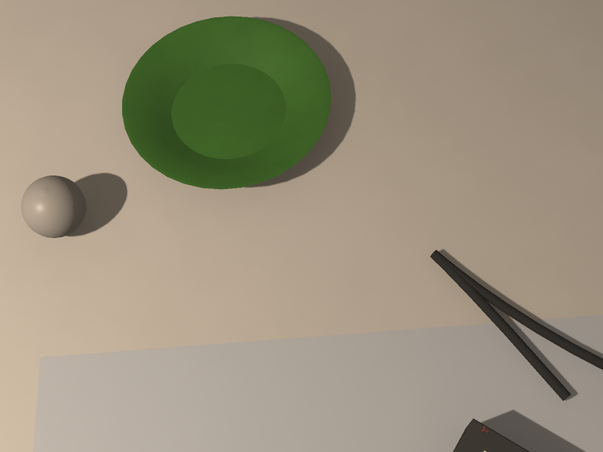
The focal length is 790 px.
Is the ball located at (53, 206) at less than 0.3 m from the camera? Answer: nope
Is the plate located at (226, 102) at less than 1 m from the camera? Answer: yep
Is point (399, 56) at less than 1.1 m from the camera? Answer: yep
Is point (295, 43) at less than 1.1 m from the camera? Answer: yep
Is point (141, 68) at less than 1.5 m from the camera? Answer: yep
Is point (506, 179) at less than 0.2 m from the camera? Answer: nope
